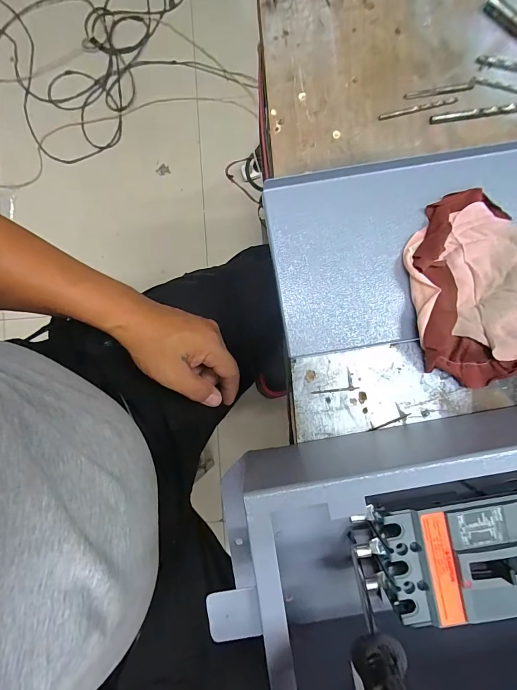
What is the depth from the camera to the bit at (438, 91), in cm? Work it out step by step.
Edge pixels: (403, 98), (474, 85)
Actual size parallel to the image plane ≈ 6.6 cm
Size in the image = √((474 − 403)² + (98 − 85)²) = 72 px
Focal length ≈ 350 px
Distance = focal length × actual size ÷ size in the image = 350 × 6.6 ÷ 72 = 32.1 cm
